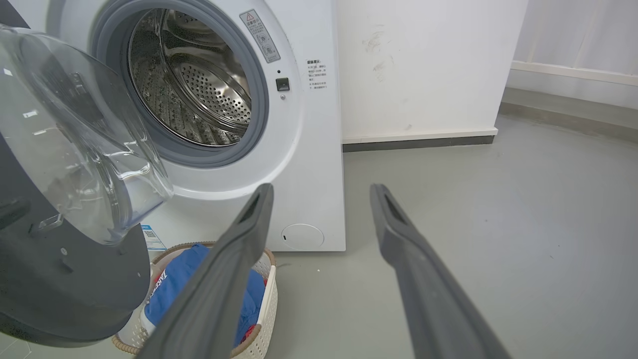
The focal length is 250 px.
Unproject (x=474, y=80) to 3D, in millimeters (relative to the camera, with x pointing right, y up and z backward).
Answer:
(635, 388, -971)

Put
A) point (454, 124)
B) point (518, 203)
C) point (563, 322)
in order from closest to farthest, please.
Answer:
point (563, 322)
point (518, 203)
point (454, 124)

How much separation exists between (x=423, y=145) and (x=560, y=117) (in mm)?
805

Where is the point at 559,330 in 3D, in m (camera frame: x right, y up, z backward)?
(0.523, -0.332, -0.492)

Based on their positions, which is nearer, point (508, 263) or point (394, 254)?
point (394, 254)

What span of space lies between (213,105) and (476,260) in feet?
3.17

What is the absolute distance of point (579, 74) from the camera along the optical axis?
1.11 m

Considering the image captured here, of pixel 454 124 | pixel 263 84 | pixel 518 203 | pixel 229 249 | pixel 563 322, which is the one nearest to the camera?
pixel 229 249

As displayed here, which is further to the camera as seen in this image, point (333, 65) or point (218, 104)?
point (218, 104)

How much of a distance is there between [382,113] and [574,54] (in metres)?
0.99

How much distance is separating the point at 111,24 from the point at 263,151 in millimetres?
342

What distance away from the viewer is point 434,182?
0.95 meters

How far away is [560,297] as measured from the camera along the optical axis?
545 mm

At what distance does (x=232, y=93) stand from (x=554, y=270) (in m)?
1.07

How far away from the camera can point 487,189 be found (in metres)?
0.88

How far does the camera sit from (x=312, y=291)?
2.086 ft

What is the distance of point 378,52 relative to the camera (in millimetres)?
933

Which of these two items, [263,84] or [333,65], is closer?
[333,65]

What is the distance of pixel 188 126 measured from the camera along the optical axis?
77.4 cm

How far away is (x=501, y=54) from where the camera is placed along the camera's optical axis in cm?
91.6

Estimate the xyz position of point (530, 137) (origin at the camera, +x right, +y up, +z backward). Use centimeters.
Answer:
(101.1, 18.5, -112.8)

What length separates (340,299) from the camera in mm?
611

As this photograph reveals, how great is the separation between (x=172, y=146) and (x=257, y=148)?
0.711 ft
